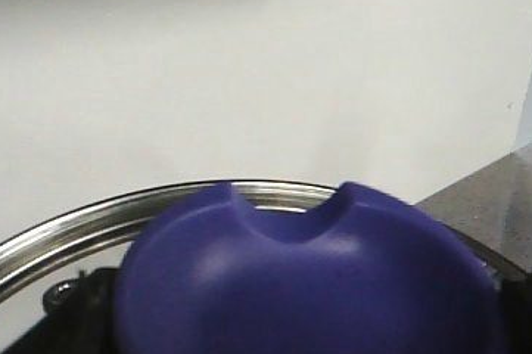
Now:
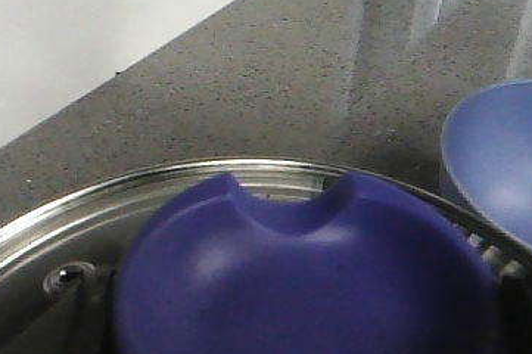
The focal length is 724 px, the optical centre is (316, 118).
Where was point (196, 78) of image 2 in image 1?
hidden
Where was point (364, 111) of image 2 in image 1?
hidden
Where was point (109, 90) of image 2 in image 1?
hidden
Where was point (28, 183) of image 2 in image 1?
out of view
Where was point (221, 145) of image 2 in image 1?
hidden
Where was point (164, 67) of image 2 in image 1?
hidden
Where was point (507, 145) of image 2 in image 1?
out of view
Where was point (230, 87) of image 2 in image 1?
hidden
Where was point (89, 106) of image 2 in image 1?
hidden
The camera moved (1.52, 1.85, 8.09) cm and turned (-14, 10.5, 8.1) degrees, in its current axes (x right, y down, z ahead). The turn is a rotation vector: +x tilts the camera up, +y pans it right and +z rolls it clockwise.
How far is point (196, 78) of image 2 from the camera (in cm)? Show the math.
In image 1: hidden, so can't triangulate
Depth by eye ~ 50.5 cm
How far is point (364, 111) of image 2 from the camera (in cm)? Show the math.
In image 1: hidden, so can't triangulate
Depth by eye ~ 49.5 cm
